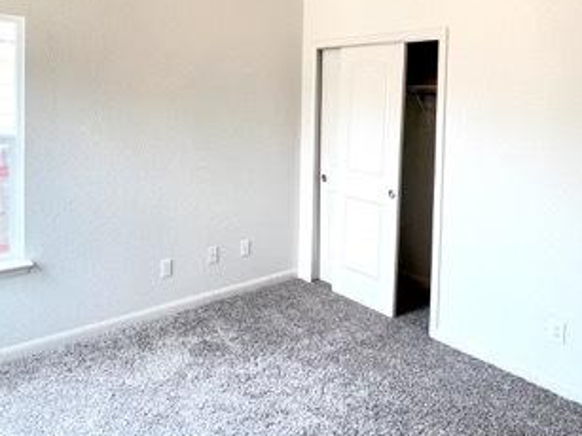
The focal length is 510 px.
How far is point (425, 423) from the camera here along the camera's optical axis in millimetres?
2704

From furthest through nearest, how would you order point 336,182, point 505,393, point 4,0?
point 336,182, point 505,393, point 4,0

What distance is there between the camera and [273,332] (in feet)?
11.6

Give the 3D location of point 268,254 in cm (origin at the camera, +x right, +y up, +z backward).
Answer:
(-20, -26, -421)

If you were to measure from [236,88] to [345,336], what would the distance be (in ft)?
6.09

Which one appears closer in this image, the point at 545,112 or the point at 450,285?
the point at 545,112

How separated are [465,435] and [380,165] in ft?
5.73

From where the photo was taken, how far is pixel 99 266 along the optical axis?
3250 mm

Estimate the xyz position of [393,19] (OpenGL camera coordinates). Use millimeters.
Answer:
(694, 1360, -3354)

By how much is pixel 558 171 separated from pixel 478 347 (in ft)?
3.85

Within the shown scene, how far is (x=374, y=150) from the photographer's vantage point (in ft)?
12.3

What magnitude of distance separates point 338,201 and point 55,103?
7.32 ft

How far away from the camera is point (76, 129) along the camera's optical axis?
294 cm

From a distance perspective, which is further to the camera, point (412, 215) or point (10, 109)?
point (412, 215)

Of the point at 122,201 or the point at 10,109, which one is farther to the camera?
the point at 122,201

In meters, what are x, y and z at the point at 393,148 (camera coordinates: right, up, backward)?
(0.71, 0.51, -3.61)

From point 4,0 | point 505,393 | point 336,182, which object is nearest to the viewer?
point 4,0

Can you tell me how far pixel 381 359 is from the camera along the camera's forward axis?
3.27 meters

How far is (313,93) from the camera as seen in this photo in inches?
158

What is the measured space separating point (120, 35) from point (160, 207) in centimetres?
117

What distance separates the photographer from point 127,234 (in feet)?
10.9

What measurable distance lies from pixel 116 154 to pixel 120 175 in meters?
0.14

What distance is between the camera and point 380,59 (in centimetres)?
357
